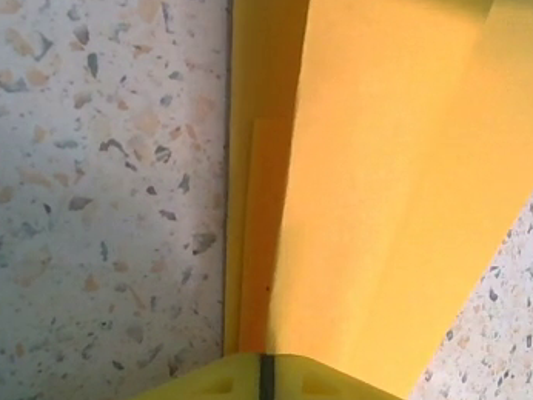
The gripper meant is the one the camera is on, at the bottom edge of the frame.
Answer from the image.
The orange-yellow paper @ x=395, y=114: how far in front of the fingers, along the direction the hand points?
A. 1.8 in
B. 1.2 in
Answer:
B
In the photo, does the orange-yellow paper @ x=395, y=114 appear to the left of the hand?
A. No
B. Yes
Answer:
A
